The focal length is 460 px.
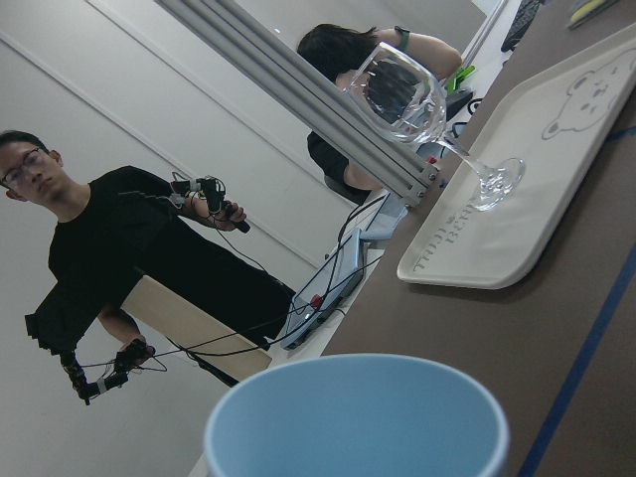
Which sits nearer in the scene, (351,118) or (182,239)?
(351,118)

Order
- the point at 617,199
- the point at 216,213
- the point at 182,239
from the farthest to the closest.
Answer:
1. the point at 182,239
2. the point at 216,213
3. the point at 617,199

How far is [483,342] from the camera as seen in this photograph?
36.5 centimetres

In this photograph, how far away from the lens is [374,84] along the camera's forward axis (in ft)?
1.471

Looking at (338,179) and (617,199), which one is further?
(338,179)

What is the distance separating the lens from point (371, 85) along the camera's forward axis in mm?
449

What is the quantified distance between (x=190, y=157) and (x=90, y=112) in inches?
20.54

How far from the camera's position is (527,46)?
2.319ft

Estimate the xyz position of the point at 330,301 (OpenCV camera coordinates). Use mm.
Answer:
(26, 131, 1005)

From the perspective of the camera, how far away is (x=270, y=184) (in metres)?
2.569

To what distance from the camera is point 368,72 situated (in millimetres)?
447

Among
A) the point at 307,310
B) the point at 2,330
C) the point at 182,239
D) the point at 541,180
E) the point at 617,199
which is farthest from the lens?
the point at 2,330

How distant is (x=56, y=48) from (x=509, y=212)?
8.336ft

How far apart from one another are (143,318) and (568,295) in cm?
102.7

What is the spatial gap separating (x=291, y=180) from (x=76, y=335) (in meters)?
1.674

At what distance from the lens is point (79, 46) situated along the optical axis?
231.9 cm

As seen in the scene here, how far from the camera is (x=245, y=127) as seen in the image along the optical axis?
2.545 meters

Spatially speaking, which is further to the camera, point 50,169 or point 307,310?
point 50,169

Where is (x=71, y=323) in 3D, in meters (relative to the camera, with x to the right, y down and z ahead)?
(-0.581, 0.193, 1.084)

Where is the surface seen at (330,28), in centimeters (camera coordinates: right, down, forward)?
(3.4, -60.8, 131.9)

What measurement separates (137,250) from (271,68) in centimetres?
68.8

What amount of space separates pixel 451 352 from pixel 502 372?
0.067m

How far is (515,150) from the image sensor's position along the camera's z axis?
1.704 ft
